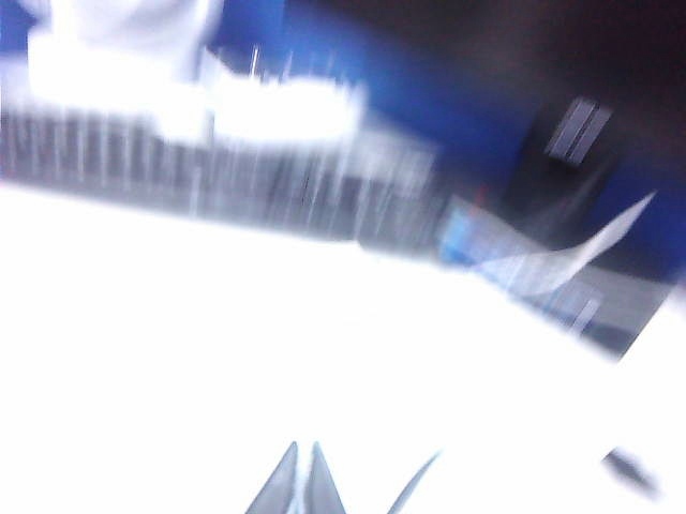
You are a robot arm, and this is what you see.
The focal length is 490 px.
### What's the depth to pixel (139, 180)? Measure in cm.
42.3 centimetres

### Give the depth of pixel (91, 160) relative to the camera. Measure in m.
0.432 metres

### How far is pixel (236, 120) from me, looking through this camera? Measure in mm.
498 millimetres

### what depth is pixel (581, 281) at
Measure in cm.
46.0 centimetres

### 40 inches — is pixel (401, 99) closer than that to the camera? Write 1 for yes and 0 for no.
1

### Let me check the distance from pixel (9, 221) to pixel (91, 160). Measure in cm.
9.4 centimetres

